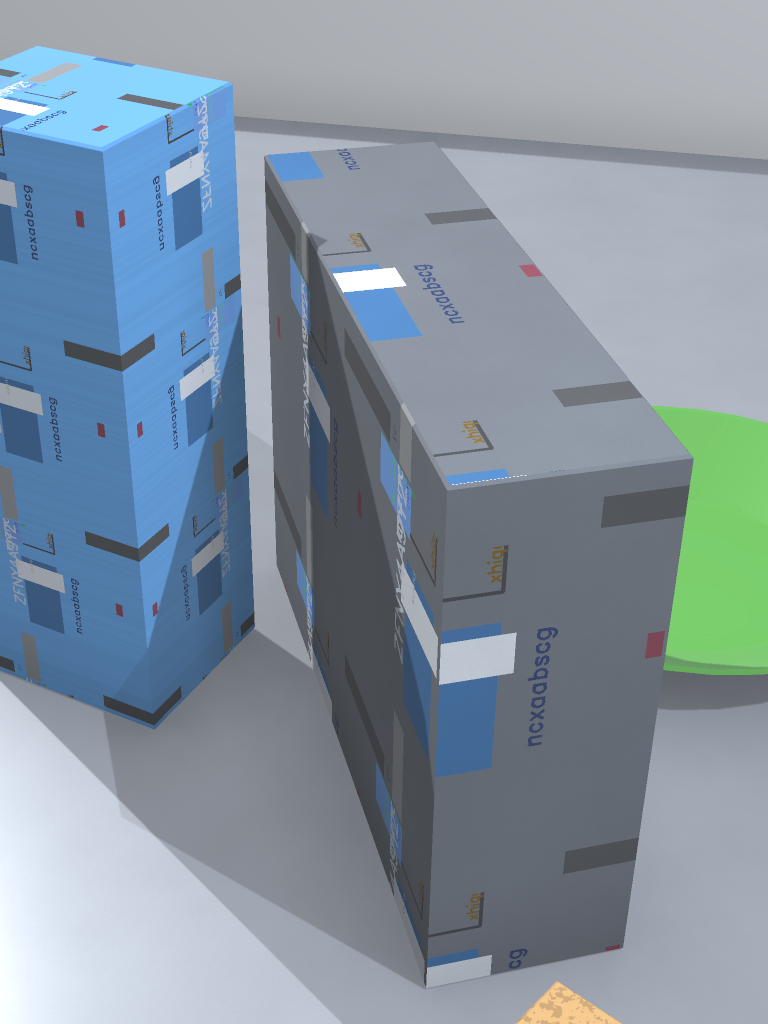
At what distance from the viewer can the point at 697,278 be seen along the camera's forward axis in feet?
2.713

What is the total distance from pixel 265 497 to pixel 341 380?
21.1 cm

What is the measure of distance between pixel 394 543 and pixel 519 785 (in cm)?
7.0

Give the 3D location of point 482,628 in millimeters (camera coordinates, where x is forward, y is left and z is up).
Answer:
(365, -23, -27)

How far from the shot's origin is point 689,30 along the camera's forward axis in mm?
943

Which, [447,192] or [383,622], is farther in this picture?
[447,192]

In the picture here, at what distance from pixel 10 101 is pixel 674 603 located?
296 millimetres

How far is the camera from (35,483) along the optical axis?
0.487 m

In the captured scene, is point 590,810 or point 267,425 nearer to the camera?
point 590,810

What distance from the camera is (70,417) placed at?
46.5 centimetres

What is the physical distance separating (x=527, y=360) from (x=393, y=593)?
0.070m

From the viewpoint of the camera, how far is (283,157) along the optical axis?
0.507 m

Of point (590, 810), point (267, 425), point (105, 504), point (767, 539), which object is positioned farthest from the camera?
point (267, 425)

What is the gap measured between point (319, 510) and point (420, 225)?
9.7cm

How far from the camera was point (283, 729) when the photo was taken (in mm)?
522

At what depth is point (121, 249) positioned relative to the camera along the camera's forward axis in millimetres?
429

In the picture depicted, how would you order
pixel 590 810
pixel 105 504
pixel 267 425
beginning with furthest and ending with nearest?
pixel 267 425 → pixel 105 504 → pixel 590 810

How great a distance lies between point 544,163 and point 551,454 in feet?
2.129

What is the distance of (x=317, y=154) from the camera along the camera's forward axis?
0.510 meters

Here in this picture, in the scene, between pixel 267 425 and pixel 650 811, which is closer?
pixel 650 811

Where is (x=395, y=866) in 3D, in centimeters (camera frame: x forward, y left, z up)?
(45.1, -0.3, -10.3)

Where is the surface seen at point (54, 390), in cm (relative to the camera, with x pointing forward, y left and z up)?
(46.2, 9.8, 3.6)

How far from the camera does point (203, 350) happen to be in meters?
0.482
